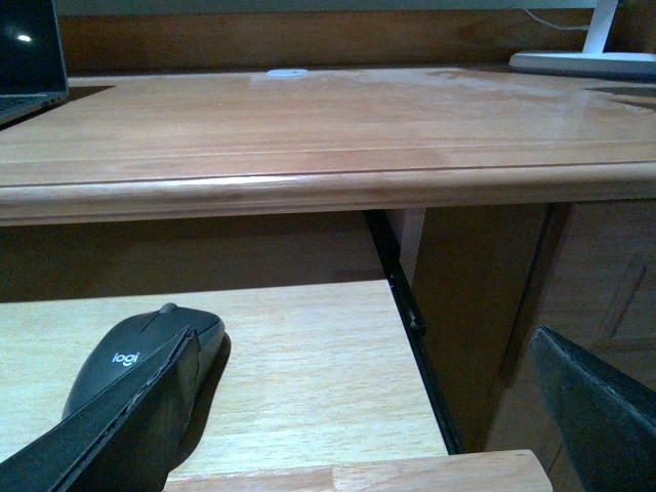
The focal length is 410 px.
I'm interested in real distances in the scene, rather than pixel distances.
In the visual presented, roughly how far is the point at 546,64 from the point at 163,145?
0.576 meters

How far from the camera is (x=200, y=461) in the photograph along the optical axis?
0.175m

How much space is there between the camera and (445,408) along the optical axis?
19.7 centimetres

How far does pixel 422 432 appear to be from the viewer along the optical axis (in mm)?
186

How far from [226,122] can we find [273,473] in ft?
0.981

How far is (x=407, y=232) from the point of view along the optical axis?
0.302 m

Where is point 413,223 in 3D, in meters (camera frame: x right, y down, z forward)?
(0.062, -0.020, 0.297)

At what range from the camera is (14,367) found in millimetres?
223

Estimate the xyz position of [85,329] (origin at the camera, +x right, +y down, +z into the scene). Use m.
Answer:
(-0.149, 0.048, 0.249)

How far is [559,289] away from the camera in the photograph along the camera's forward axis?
0.329m

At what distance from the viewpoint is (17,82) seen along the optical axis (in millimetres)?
441

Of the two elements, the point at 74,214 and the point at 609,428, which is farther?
the point at 74,214

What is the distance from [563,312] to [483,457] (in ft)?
0.777

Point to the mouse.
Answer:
[138, 354]

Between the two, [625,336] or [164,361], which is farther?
[625,336]

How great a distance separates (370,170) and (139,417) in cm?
20.6

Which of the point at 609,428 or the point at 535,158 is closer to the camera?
the point at 609,428

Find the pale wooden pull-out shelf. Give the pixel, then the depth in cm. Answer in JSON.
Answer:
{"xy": [308, 369], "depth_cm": 21.9}

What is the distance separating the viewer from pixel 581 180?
261 mm
